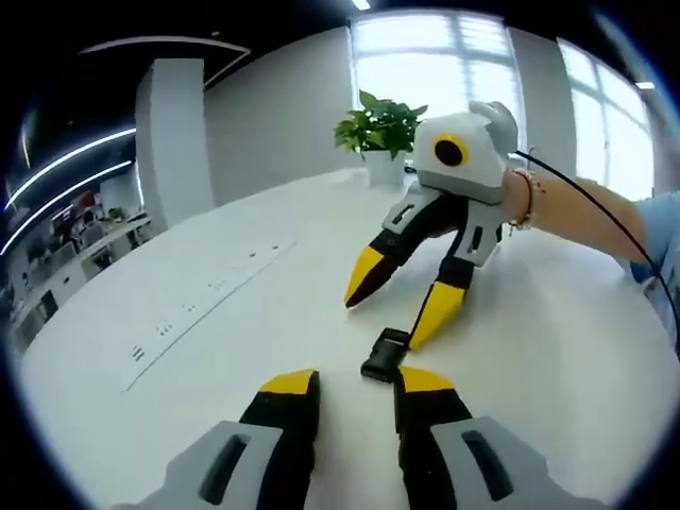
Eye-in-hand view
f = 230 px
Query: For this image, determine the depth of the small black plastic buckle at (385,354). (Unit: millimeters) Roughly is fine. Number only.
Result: 130
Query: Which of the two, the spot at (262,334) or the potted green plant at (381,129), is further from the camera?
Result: potted green plant at (381,129)
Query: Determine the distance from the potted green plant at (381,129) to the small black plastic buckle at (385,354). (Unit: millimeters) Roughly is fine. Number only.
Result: 701
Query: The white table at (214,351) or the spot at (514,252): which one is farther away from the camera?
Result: spot at (514,252)
